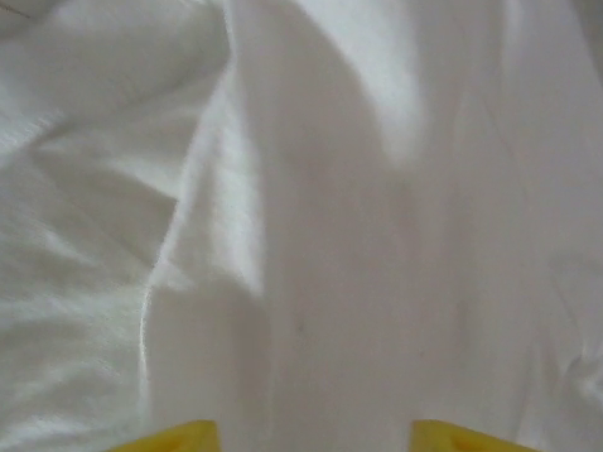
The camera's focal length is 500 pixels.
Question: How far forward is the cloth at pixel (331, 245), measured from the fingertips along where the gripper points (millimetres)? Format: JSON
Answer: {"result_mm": 84}

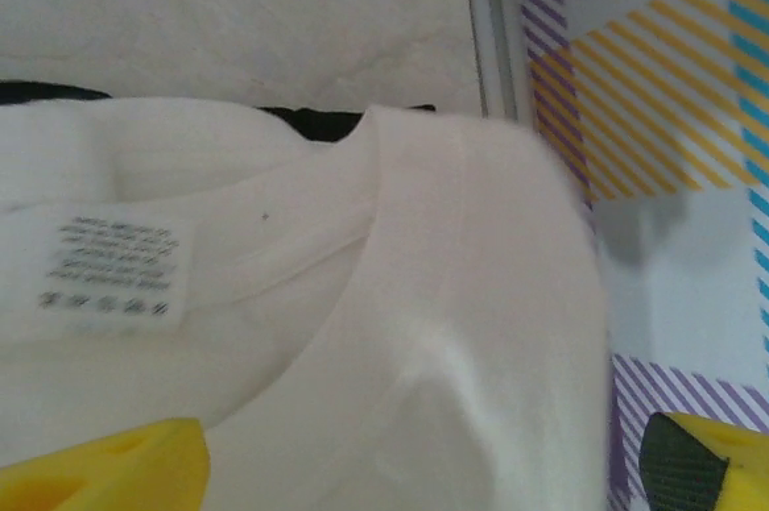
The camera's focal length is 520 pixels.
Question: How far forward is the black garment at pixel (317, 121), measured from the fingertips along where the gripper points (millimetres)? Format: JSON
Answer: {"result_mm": 127}

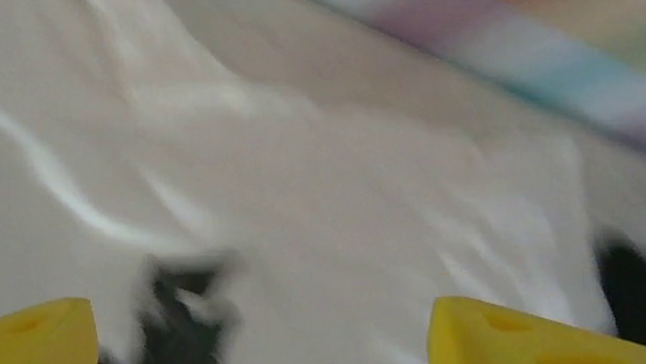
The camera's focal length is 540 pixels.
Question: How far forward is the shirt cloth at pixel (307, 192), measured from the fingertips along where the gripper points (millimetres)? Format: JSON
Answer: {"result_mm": 243}

